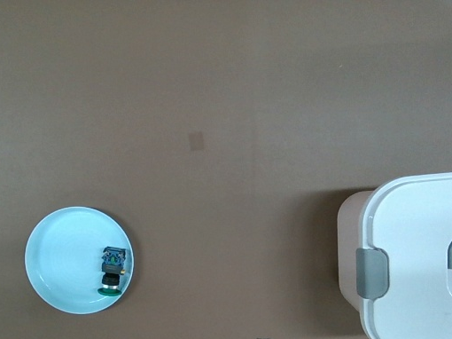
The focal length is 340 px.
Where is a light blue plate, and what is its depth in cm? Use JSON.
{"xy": [66, 243], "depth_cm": 59.4}
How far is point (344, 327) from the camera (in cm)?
59.9
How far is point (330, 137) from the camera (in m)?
0.57
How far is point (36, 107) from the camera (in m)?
0.57
